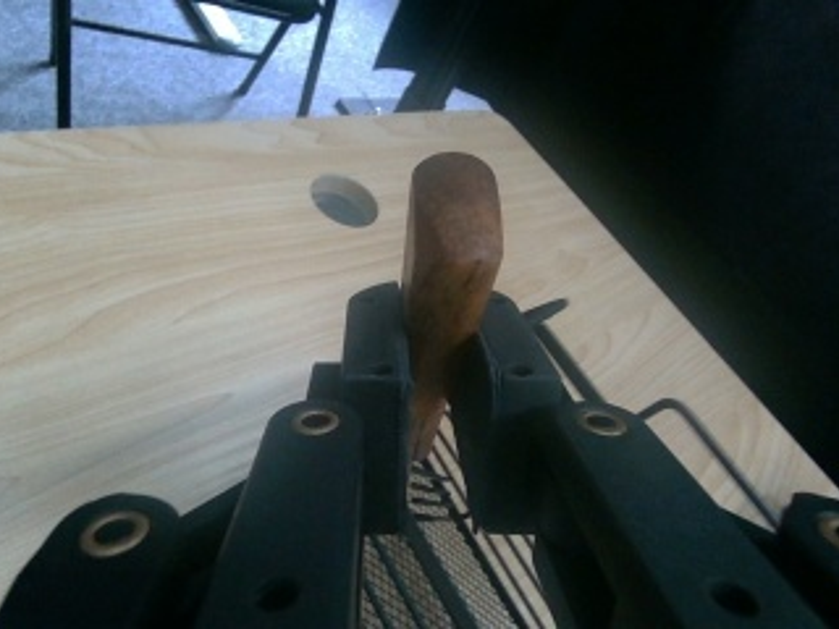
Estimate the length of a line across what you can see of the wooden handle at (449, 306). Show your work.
Physical span ≈ 1.2 cm
Edges: (405, 303), (484, 309)
Span in the image = √((484 - 405)² + (309 - 303)²) = 79 px
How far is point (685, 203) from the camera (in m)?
1.21
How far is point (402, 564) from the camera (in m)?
0.25
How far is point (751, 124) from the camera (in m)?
1.09
